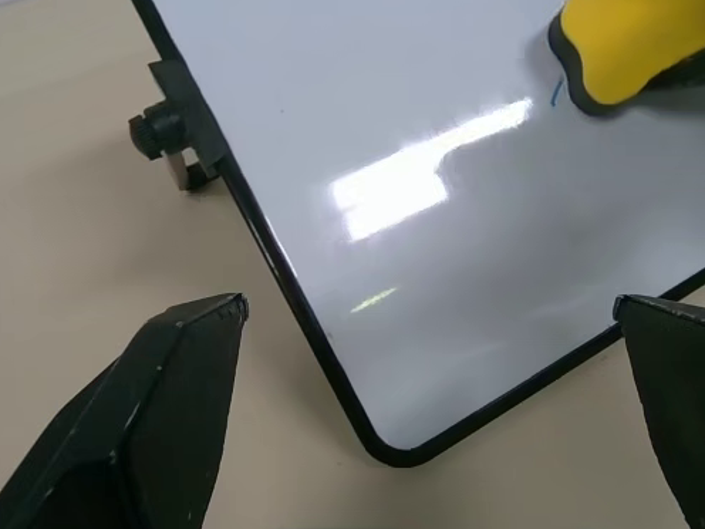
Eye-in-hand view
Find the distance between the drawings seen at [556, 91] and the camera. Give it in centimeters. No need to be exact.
~17 centimeters
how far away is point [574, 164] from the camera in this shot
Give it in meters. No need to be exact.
~0.17 meters
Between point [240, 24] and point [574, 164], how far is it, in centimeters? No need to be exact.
~11 centimeters
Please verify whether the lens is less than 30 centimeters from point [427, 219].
yes
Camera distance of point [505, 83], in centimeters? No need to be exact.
~17 centimeters
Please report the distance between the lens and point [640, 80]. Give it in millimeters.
~165 millimeters
